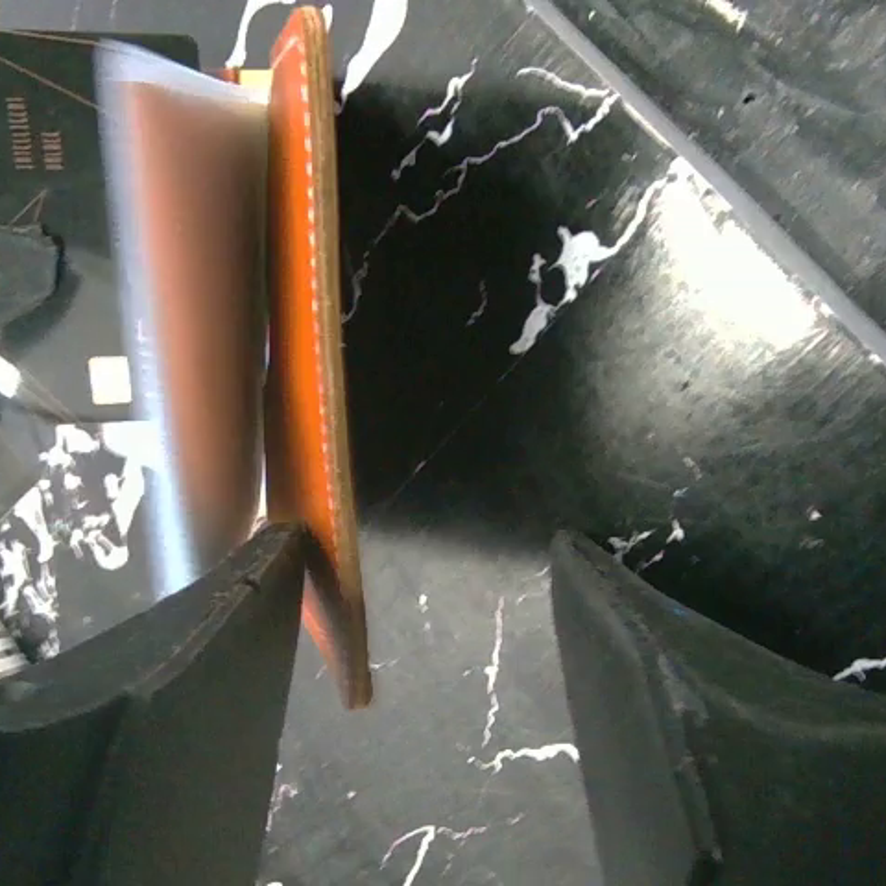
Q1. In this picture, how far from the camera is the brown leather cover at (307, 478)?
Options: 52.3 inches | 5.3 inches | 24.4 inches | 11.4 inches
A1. 5.3 inches

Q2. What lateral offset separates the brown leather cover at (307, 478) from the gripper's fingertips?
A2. 0.8 inches left.

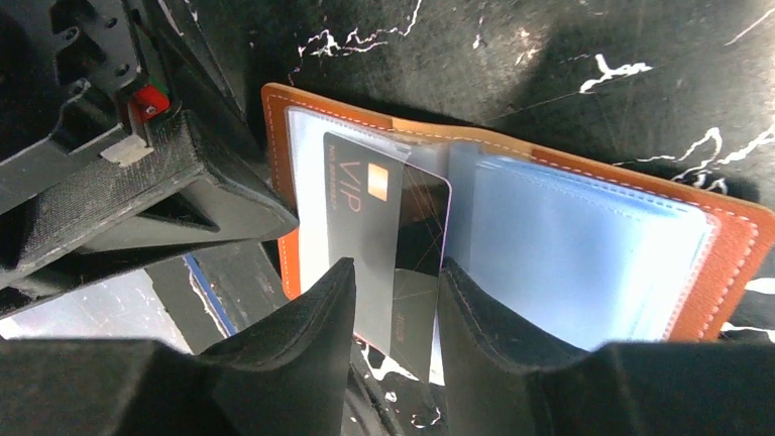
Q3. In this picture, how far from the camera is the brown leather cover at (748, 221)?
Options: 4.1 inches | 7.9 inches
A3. 4.1 inches

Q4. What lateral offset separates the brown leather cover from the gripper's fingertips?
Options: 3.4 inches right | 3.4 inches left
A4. 3.4 inches right

